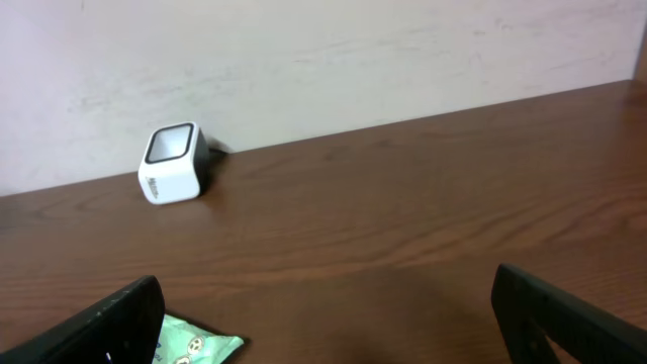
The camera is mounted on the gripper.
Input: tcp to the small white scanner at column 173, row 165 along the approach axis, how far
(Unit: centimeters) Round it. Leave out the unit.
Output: 37
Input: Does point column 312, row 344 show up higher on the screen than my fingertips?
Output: no
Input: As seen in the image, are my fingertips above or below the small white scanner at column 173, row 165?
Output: below
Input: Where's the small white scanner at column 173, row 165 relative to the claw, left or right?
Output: left
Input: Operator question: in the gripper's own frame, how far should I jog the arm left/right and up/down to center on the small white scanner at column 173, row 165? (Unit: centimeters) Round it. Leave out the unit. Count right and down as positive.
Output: [-22, 11]
